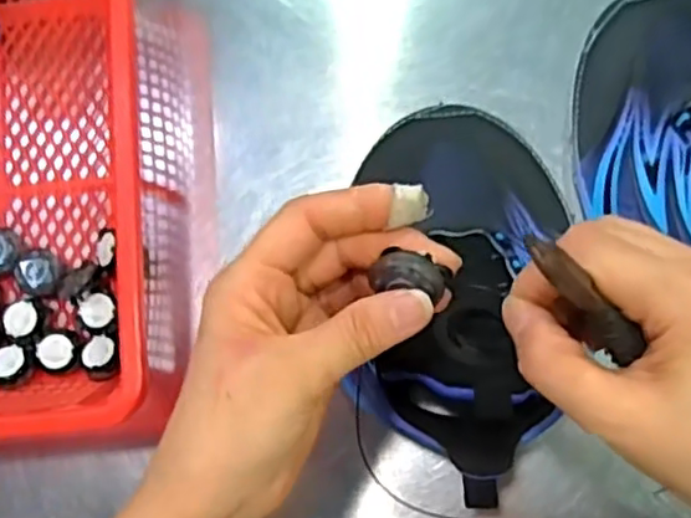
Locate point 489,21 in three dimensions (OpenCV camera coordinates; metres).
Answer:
(0.086, -0.138, 0.484)

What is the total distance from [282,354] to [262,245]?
1.70 inches

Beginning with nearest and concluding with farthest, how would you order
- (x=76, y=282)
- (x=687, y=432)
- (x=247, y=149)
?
1. (x=687, y=432)
2. (x=76, y=282)
3. (x=247, y=149)

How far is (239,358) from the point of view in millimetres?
277

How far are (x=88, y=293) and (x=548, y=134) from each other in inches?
11.01

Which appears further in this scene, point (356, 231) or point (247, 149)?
point (247, 149)

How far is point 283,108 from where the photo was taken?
49.6 centimetres

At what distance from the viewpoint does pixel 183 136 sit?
20.91 inches

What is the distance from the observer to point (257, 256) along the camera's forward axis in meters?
0.289

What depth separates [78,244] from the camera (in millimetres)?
478

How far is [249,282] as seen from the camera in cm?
28.6

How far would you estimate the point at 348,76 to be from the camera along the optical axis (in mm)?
492

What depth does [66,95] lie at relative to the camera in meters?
0.505

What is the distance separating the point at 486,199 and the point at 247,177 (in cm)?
14.7

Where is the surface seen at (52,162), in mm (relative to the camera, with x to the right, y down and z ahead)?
(-179, -57, 496)

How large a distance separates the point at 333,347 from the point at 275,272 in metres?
0.037

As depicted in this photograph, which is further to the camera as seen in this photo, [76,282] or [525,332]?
[76,282]

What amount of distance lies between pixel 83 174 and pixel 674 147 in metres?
0.340

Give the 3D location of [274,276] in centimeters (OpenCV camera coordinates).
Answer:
(-2.6, 0.8, 29.1)

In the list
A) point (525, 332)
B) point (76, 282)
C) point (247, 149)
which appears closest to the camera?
point (525, 332)

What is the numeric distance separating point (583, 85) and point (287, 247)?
0.810 feet

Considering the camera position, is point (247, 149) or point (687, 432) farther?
point (247, 149)

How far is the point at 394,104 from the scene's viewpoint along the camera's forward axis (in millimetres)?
481
